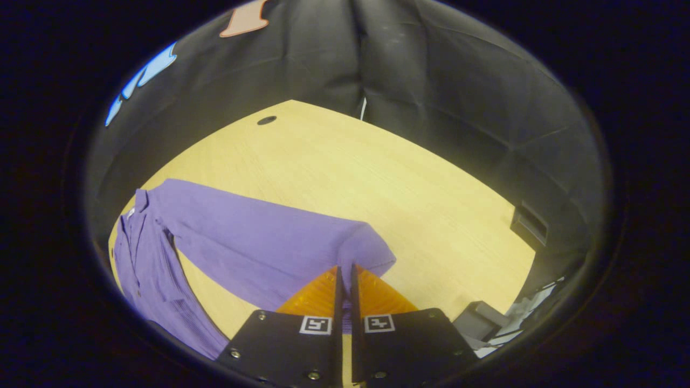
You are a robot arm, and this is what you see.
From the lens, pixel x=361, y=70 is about 44.2 cm away.
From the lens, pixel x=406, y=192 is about 21.0 cm away.
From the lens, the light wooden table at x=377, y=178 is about 23.0 cm away.
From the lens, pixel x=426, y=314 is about 6.0 cm away.
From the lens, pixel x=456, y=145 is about 42.5 cm away.
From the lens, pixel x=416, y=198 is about 20.4 cm away.
